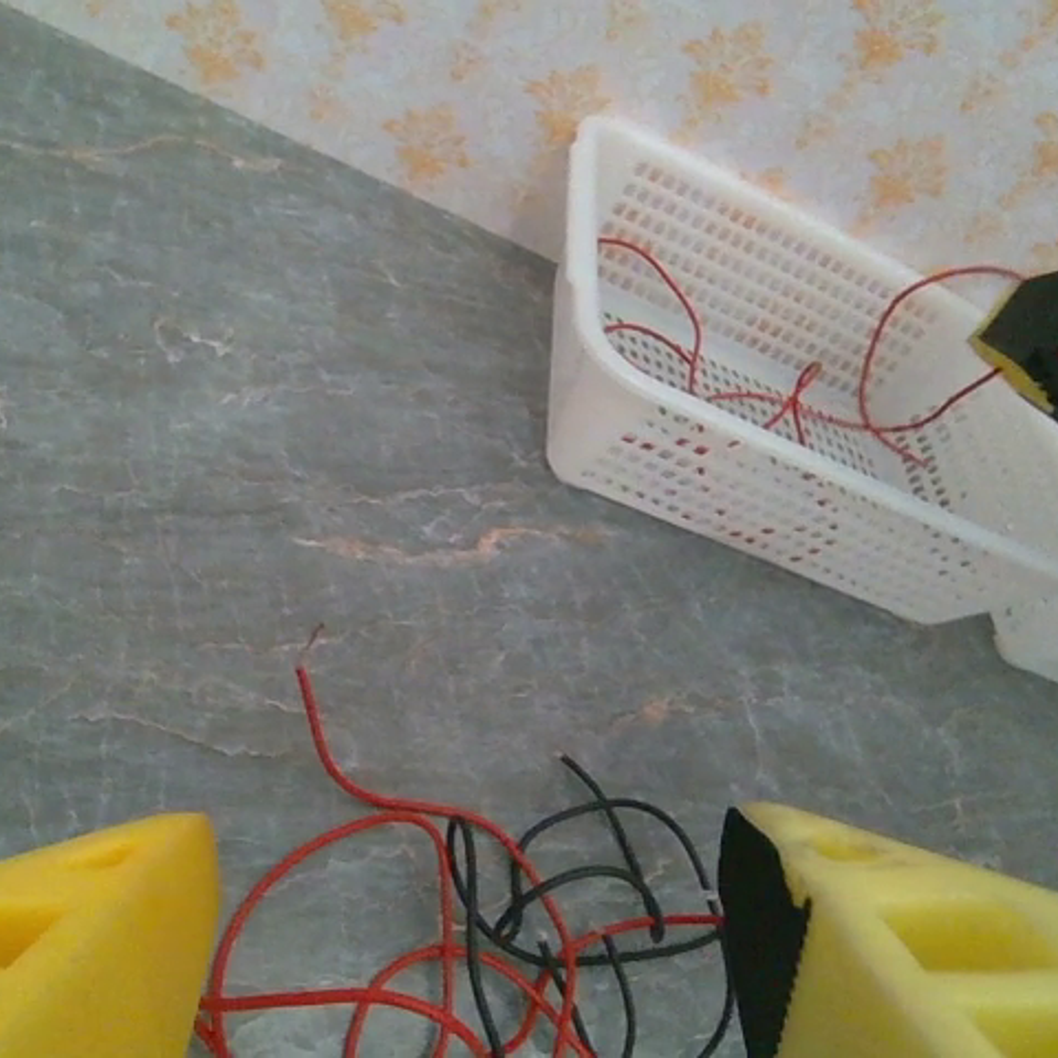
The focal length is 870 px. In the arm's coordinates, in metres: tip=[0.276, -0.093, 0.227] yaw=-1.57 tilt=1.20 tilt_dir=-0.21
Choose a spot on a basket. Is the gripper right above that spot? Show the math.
Basket: pixel (752, 486)
Going straight down, the gripper lands: below the image
Error right in the image ≈ 0.231 m
Error up in the image ≈ 0.262 m
Image right, in the arm's axes = (cos(yaw), sin(yaw)) = (cos(-1.57), sin(-1.57)) = (0.001, -1.000)
Image up, in the arm's axes = (-sin(yaw), cos(yaw)) = (1.000, 0.001)
Move = error right * image right + error up * image up = 0.231 * (0.001, -1.000) + 0.262 * (1.000, 0.001) = (0.262, -0.231) m
New position = tip + move = (0.276, -0.093) + (0.262, -0.231) = (0.538, -0.324) m
Distance to move = sqrt(0.262^2 + (-0.231)^2) = 0.349 m
Lined up (within 0.02 m)? 0.349 >= 0.02, so no
